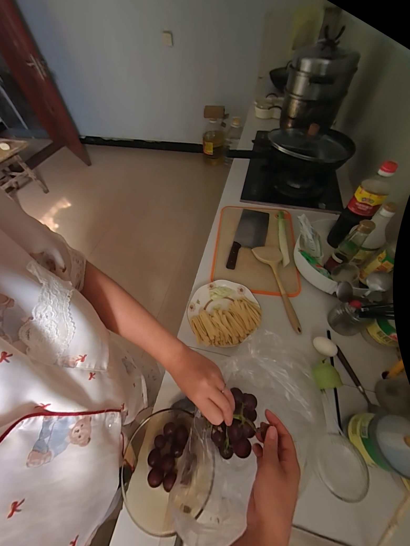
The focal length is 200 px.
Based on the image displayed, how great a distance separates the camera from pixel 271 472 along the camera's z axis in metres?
0.275

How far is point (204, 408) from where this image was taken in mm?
301

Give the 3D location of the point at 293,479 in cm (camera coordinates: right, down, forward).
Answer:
(12.0, 28.0, 27.4)

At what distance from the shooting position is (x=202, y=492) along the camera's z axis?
324mm

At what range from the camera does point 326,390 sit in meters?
0.471

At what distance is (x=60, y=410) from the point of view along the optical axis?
0.618 ft

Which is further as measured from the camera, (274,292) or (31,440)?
(274,292)

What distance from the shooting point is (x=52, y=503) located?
0.163 meters

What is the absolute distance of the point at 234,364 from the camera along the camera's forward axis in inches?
15.81

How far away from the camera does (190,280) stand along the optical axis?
256.6cm

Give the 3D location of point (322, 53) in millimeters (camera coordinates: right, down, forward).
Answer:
(569, -1069, 986)

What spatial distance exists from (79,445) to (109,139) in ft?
8.911

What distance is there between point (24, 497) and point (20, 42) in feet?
7.984

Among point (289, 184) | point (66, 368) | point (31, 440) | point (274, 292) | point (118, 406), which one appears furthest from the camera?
point (289, 184)

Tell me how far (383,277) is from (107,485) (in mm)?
648

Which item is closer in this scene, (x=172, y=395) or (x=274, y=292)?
(x=172, y=395)

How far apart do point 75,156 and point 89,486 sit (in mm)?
2774

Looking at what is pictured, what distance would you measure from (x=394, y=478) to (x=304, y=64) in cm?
149.8

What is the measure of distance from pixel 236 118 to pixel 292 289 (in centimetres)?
226.7

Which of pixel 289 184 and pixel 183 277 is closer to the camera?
pixel 289 184

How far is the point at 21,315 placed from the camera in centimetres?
18.1

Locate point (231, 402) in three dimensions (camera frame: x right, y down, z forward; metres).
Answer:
(0.043, 0.210, 0.329)

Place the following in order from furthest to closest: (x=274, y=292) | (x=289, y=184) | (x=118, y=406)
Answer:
(x=289, y=184), (x=274, y=292), (x=118, y=406)
